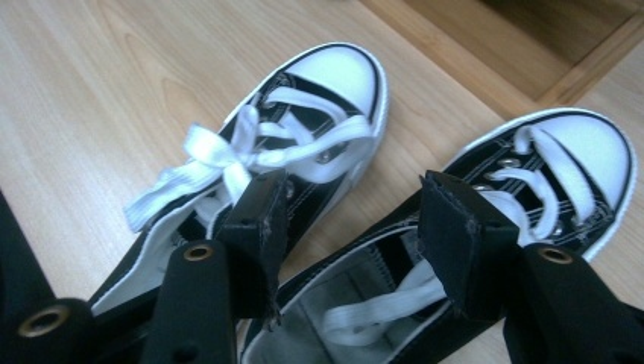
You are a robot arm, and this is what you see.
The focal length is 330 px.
Query: What is the depth value of pixel (377, 205)?
Result: 21.7cm
Query: What is the depth value of pixel (120, 43)?
Result: 26.4cm
Query: What is the depth value of pixel (459, 200)?
Result: 8.1cm
Query: What is the depth value of pixel (166, 49)?
Result: 26.3cm
Query: What is the depth value of pixel (518, 40)?
Result: 27.0cm
Query: What is the depth value of pixel (178, 150)?
Result: 22.9cm
Query: Camera-to-pixel (283, 53) range?
Result: 26.4cm
Query: How distant is pixel (518, 40) from pixel (120, 43)?
Result: 32.5cm
